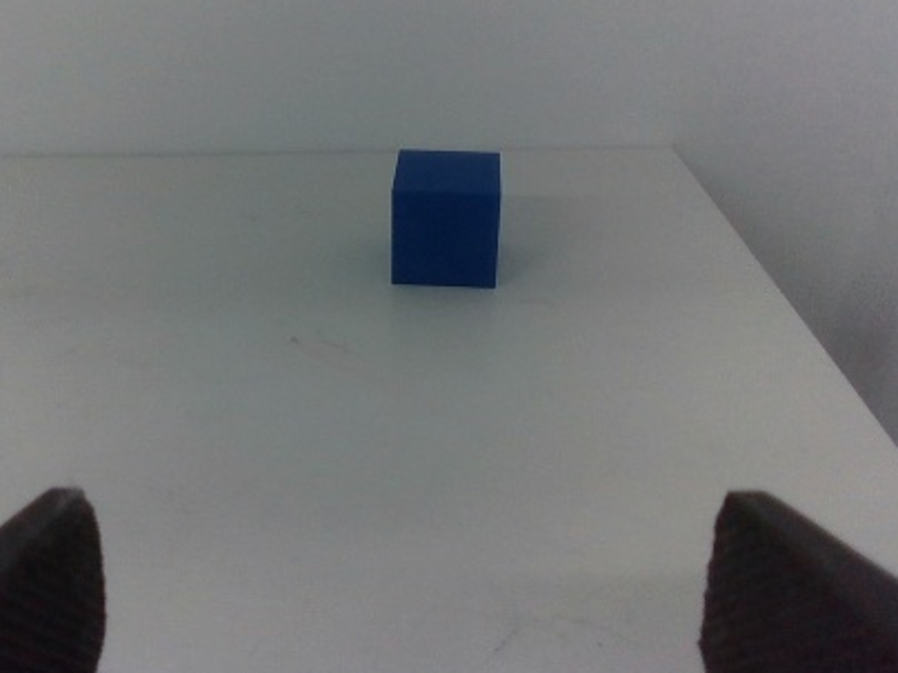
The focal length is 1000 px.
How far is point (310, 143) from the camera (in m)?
0.649
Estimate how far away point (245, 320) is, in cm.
46.5
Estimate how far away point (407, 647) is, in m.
0.296
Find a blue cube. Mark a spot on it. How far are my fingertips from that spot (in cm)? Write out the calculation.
Where the fingertips would meet: pixel (403, 564), depth ≈ 11.9 cm
Blue cube: pixel (447, 181), depth ≈ 47.1 cm
Forward = object depth − fingertip depth = 47.1 − 11.9 = 35.2 cm
Right of the fingertips ≈ 4.3 cm
Down from the fingertips ≈ -8.5 cm
Total distance = √(forward² + right² + down²) = √(35.2² + 4.3² + (-8.5)²) = 36.5 cm
